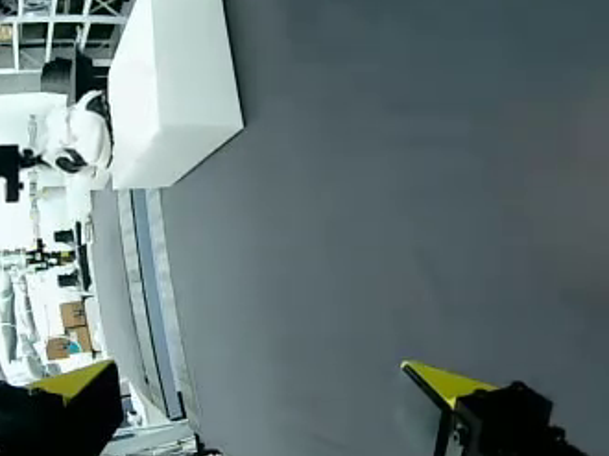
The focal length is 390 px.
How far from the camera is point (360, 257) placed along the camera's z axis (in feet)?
1.394

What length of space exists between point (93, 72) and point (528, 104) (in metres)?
3.770

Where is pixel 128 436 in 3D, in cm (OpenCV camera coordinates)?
(-99.8, 123.5, 186.0)

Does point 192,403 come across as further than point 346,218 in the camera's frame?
Yes

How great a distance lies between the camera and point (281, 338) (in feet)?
1.854

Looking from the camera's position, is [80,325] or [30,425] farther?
[80,325]

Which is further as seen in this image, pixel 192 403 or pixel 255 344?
pixel 192 403

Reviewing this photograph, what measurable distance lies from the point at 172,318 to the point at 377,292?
2.465 feet

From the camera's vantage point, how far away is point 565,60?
0.736 feet

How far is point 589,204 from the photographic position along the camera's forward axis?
0.229 meters

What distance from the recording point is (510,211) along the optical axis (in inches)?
11.21

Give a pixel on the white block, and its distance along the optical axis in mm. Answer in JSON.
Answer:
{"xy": [176, 78], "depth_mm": 524}

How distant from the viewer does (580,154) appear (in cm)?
23.0

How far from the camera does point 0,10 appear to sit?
7.863 ft

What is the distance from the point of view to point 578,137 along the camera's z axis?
0.229 m

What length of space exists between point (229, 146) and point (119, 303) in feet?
4.549

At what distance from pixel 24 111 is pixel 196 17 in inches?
178.95

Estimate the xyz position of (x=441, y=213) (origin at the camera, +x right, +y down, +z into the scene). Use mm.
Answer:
(126, -13, 338)
